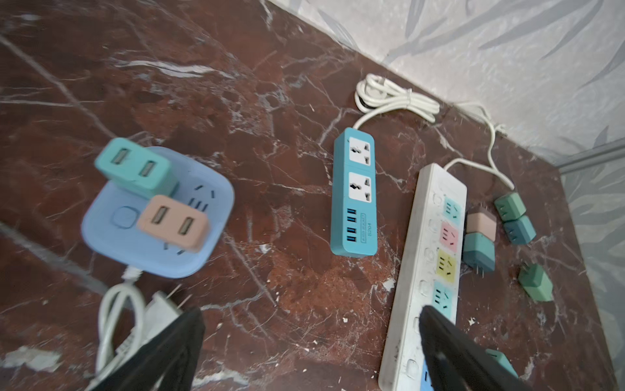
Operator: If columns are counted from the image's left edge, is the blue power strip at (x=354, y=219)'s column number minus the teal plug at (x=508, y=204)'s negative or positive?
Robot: Negative.
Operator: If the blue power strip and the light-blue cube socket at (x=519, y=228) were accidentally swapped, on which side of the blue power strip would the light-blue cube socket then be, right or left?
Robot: Left.
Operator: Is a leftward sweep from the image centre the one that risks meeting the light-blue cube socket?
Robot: No.
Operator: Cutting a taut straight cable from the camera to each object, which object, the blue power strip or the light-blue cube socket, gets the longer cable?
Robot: The light-blue cube socket.
